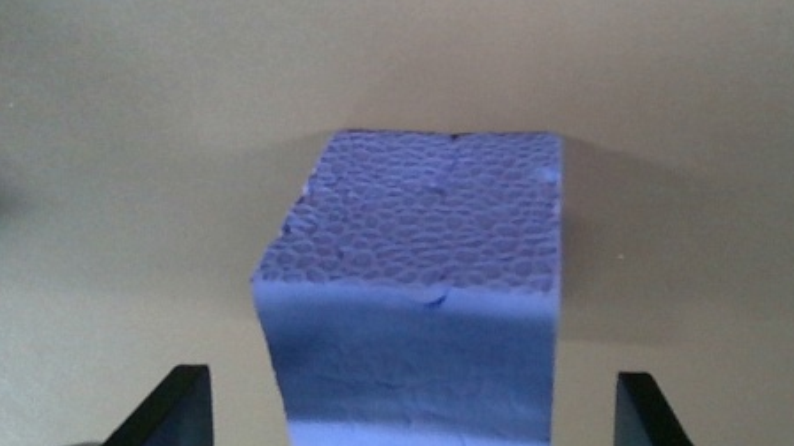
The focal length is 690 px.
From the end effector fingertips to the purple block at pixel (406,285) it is 2.0 in.
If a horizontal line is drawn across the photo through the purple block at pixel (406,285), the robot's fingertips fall below it.
